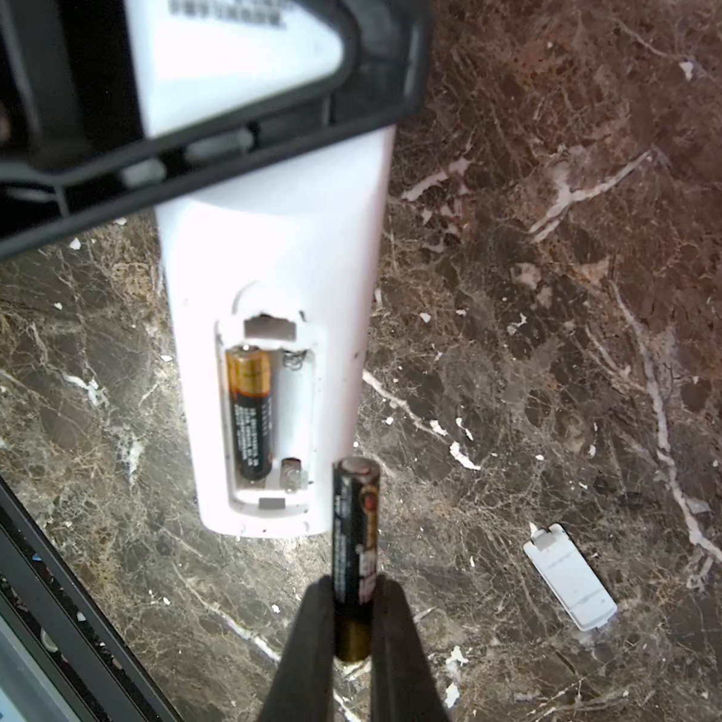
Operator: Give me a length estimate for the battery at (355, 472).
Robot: 1.7 in
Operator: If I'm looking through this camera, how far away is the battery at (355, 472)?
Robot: 3.4 in
